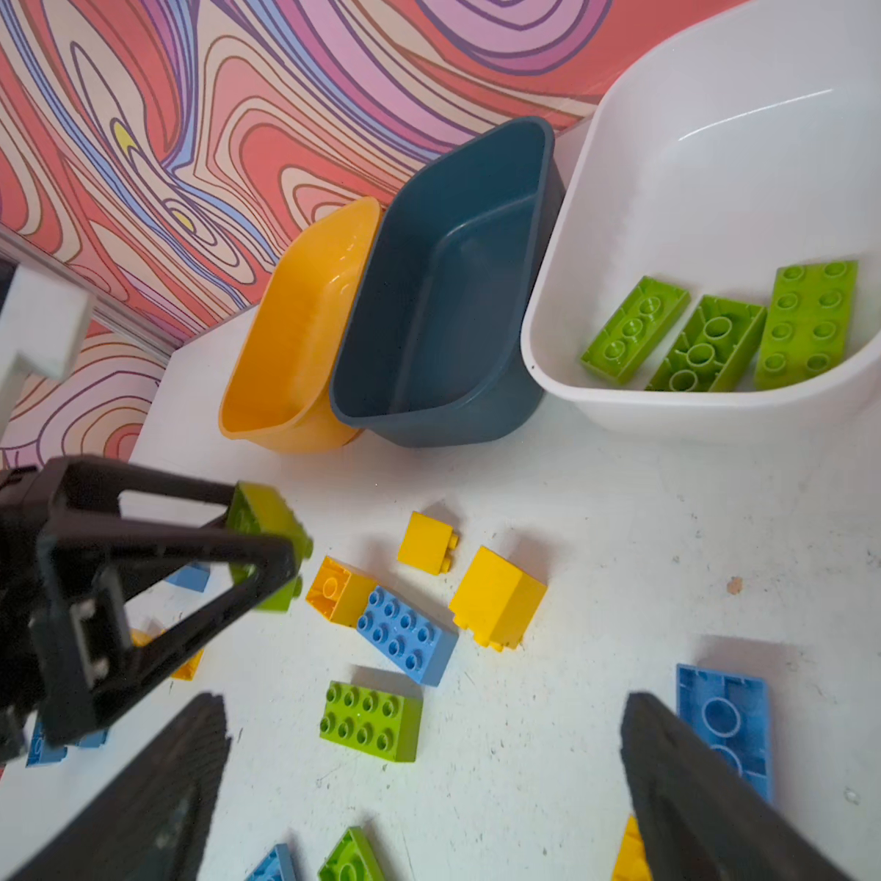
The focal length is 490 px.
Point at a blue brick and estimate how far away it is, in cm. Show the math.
Position in the image: (412, 640)
Endpoints: (363, 613), (445, 663)
Apparent span = sqrt((445 - 363)**2 + (663 - 613)**2) = 96 px
True span ~ 6.3 cm
Depth = focal length * true span / apparent span = 490 * 6.3 / 96 = 32.2 cm
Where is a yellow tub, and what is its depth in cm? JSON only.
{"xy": [291, 426], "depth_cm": 39.9}
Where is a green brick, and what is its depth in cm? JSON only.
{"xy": [814, 291], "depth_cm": 23.8}
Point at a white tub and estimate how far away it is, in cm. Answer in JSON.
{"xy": [760, 151], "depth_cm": 30.9}
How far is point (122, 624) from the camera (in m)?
0.17
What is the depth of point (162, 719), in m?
0.45
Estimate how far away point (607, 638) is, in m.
0.25
